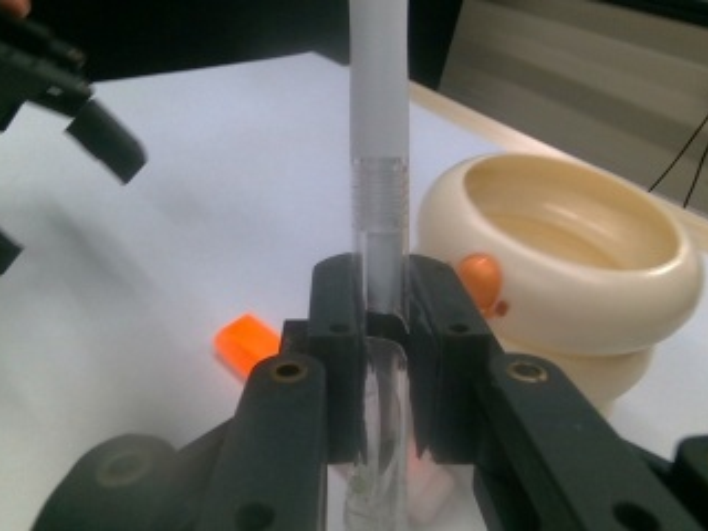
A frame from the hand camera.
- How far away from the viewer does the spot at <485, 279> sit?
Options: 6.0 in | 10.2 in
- 6.0 in
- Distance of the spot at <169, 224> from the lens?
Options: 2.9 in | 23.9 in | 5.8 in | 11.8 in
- 11.8 in
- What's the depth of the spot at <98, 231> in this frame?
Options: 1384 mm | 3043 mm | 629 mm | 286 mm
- 286 mm
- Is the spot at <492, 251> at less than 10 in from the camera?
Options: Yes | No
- Yes
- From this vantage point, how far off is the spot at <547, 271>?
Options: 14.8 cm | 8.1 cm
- 14.8 cm
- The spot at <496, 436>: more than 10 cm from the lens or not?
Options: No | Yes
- No
